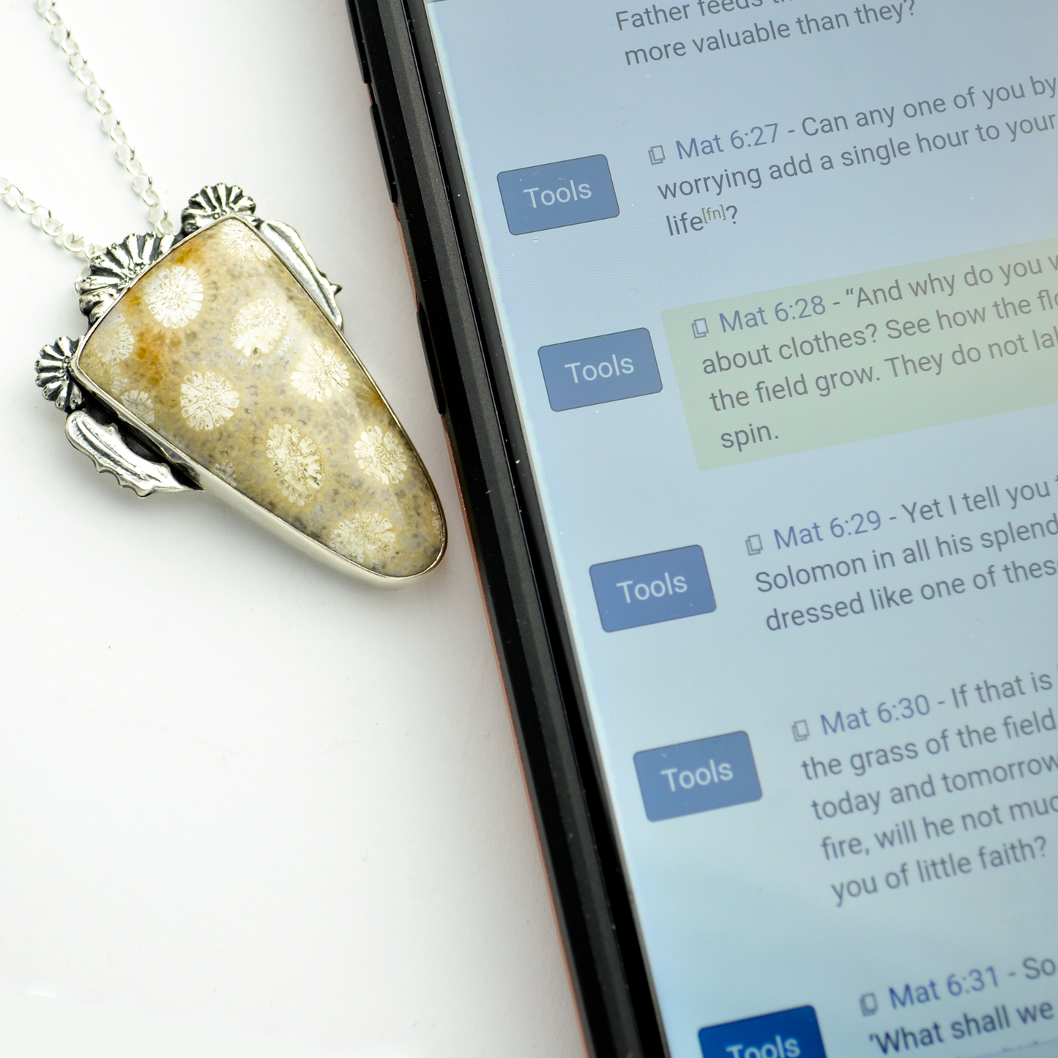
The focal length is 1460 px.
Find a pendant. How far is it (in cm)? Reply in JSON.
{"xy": [244, 390], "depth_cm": 13.2}
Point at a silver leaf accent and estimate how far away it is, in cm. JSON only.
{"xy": [118, 457], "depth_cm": 13.4}
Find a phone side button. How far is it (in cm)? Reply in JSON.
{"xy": [430, 359], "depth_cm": 13.3}
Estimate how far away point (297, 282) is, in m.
0.138
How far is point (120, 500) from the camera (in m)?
0.138
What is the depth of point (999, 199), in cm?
13.2
